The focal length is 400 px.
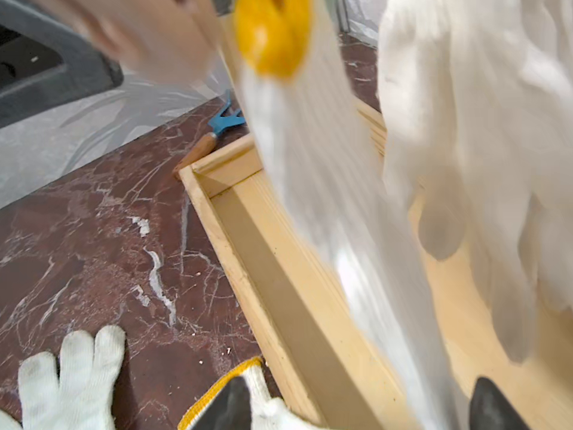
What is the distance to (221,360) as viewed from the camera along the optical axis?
0.395 metres

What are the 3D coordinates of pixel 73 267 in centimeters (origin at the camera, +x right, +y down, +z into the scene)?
(-24.7, 5.3, 54.4)

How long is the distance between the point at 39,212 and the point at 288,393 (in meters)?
0.510

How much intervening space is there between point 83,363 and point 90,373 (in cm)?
1.7

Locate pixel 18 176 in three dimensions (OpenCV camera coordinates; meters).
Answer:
(-0.427, -0.065, 0.740)

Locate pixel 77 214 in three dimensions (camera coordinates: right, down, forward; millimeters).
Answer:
(-279, -6, 617)

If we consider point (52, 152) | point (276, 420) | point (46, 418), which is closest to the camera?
point (276, 420)

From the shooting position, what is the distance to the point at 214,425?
0.285 feet

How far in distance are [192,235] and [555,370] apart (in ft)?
1.297

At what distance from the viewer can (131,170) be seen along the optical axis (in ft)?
2.149

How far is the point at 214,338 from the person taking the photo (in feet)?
1.356

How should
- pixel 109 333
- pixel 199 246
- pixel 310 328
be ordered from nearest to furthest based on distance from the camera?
pixel 310 328
pixel 109 333
pixel 199 246

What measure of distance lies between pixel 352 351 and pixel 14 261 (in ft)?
1.533

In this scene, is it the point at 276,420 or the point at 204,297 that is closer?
the point at 276,420

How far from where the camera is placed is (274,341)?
0.327m

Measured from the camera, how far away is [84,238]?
57.7 centimetres

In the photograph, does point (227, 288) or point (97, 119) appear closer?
point (227, 288)

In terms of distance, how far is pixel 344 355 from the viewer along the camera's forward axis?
35.0cm

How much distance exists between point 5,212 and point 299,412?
1.919 ft

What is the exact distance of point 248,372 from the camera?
36.7 cm

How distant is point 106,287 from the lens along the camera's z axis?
50.4 centimetres

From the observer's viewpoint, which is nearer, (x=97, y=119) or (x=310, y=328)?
(x=310, y=328)

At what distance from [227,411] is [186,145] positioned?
0.598 meters
